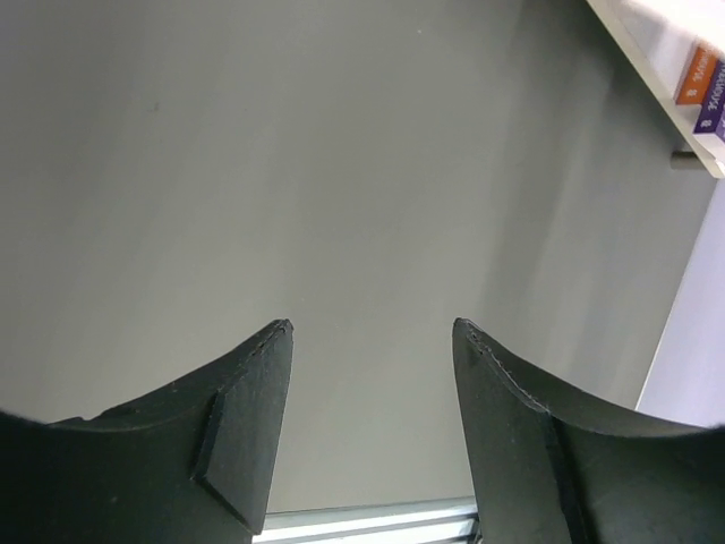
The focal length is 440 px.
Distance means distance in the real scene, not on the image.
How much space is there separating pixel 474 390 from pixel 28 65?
28.9 cm

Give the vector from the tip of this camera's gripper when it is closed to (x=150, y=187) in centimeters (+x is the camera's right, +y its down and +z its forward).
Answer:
(-14.3, -7.4, 13.7)

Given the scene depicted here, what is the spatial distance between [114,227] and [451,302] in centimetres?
30.3

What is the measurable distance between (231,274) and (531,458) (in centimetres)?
28.5

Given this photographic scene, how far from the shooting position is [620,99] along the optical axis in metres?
0.516

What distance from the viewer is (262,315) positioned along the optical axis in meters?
0.346

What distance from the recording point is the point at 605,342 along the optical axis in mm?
619

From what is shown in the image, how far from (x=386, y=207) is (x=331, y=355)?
0.449 feet

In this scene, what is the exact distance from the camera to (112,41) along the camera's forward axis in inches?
10.19

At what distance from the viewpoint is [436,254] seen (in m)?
0.423

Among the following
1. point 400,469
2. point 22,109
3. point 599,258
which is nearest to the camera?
point 22,109

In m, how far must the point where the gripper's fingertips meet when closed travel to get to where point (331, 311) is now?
0.231

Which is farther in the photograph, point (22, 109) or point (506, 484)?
point (22, 109)

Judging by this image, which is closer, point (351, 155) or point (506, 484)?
point (506, 484)

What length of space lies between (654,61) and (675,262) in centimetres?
36.4

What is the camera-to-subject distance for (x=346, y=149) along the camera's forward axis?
0.351 metres

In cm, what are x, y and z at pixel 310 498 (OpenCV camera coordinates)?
(-5.4, 21.0, 41.0)

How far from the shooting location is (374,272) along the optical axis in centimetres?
39.1

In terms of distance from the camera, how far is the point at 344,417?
410mm

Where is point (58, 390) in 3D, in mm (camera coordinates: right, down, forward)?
(-201, 76, 284)

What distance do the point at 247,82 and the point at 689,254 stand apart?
718mm

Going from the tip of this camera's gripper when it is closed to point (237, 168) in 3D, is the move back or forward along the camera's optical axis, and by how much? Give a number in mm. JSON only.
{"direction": "forward", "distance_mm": 162}

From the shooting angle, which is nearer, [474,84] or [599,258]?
[474,84]

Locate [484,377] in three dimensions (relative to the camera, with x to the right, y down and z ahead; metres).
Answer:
(0.028, 0.025, 0.105)

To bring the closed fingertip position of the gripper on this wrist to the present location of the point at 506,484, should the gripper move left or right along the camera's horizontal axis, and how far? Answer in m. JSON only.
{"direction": "right", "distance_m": 0.027}

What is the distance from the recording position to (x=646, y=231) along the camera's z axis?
611 mm

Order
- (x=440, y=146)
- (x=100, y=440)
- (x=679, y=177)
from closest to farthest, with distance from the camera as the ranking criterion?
(x=100, y=440) < (x=440, y=146) < (x=679, y=177)
